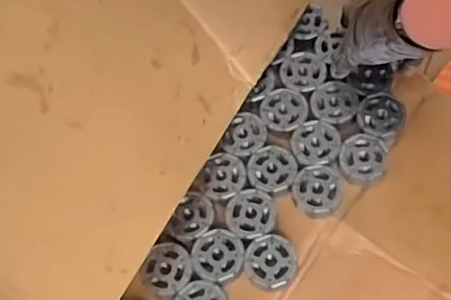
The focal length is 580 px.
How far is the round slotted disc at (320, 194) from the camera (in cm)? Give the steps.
Edges: (317, 165), (317, 218)
Physical size: about 5.5 cm
Apparent size = 218 - 165 = 53 px
Depth = focal length * physical size / apparent size = 580 * 5.5 / 53 = 60.2 cm
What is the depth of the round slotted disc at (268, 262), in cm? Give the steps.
Edges: (270, 233), (270, 291)
Physical size: about 5.7 cm
Apparent size = 291 - 233 = 58 px
Depth = focal length * physical size / apparent size = 580 * 5.7 / 58 = 57.0 cm
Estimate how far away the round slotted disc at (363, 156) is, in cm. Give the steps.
Edges: (363, 133), (363, 185)
Physical size: about 5.5 cm
Apparent size = 185 - 133 = 52 px
Depth = focal length * physical size / apparent size = 580 * 5.5 / 52 = 61.3 cm
